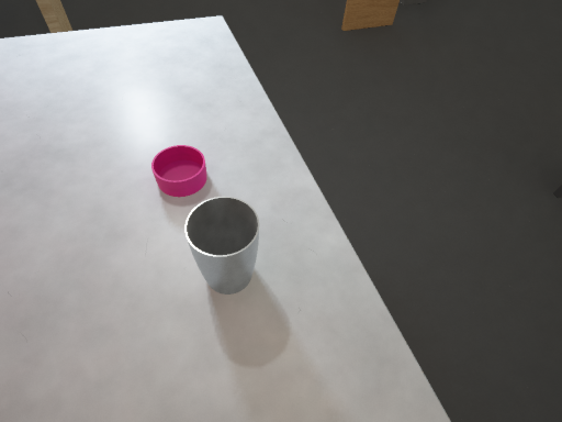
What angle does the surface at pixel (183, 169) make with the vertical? Approximately 90 degrees.
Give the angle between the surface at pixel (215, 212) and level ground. Approximately 88 degrees.
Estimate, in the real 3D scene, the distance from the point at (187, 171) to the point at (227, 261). Approximately 8.1 inches.
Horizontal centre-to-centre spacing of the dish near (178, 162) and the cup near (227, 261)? Approximately 6.1 inches.
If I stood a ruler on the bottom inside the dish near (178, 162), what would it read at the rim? Approximately 1.0 inches.
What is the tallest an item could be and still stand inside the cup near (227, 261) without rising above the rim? Approximately 3.3 inches.
